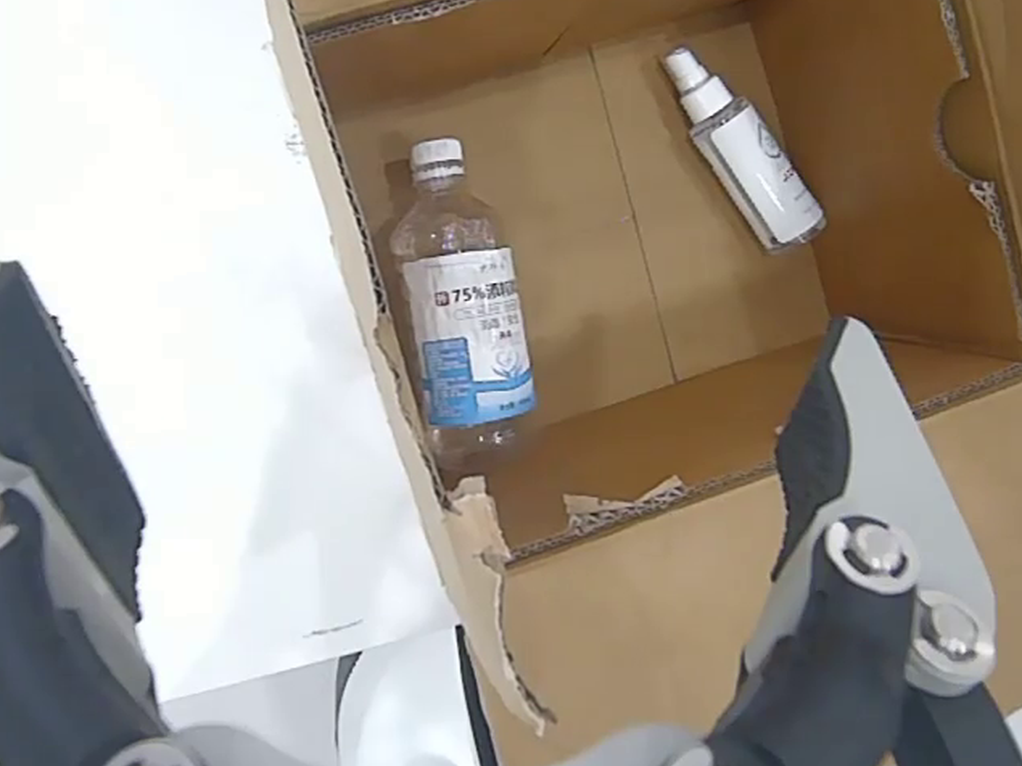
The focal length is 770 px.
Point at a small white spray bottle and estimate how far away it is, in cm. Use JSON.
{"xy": [747, 156], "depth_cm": 46.0}
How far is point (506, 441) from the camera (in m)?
0.418
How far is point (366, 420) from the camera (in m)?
0.473
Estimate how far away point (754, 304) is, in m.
0.496
